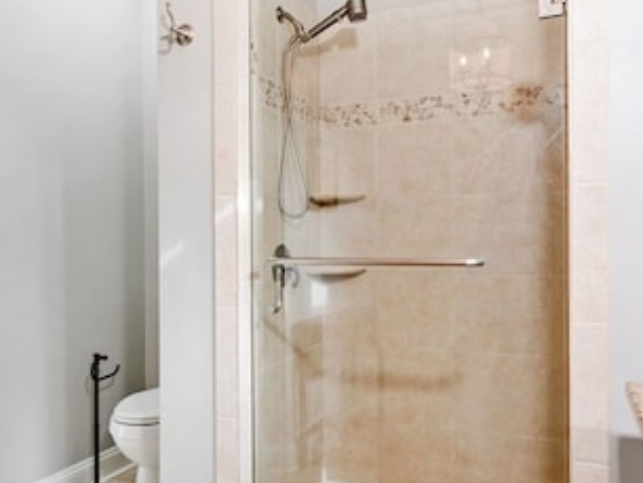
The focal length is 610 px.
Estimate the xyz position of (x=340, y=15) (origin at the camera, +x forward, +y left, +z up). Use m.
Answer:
(2.15, -0.06, 0.79)

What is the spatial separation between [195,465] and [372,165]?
46.3 inches

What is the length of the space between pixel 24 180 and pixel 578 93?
6.85ft

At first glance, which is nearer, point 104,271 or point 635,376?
point 635,376

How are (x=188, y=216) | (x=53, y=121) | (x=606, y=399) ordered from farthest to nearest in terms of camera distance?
(x=53, y=121) → (x=188, y=216) → (x=606, y=399)

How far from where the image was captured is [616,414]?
4.82 ft

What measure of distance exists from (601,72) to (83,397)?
2456mm

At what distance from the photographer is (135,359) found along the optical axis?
3.09m

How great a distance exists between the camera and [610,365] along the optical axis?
1.47 metres

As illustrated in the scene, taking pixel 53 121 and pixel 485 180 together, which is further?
pixel 53 121

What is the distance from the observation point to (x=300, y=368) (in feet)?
7.01

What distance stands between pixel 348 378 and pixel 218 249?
2.64 feet

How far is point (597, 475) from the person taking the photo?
1.46 meters

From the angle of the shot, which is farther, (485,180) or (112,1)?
(112,1)

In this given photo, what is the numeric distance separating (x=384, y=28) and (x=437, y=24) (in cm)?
19

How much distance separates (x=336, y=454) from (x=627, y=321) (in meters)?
1.20

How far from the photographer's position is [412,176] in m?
2.15

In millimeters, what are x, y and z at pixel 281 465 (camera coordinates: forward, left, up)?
(2038, 139, -755)

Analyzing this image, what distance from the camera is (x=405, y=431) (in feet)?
7.41

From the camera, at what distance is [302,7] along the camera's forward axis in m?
2.07

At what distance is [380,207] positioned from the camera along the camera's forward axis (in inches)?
85.0

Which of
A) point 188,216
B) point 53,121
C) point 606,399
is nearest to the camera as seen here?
point 606,399

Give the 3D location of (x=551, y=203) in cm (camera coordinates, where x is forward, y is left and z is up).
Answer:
(181, -66, 11)
